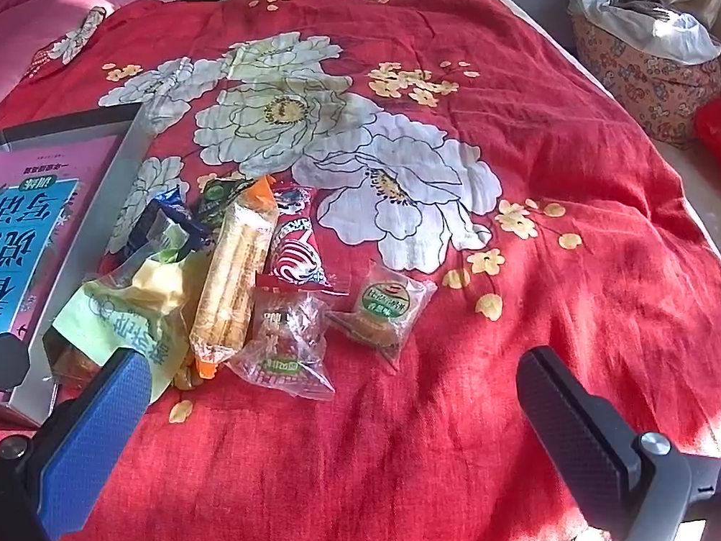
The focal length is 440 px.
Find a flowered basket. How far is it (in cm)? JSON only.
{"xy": [651, 80], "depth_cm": 101.0}
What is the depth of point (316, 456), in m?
0.189
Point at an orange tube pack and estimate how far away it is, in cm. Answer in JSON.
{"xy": [234, 274], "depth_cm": 21.3}
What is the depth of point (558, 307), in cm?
22.9
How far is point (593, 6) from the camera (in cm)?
111.1
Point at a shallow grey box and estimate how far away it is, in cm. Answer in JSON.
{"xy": [130, 144], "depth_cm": 34.8}
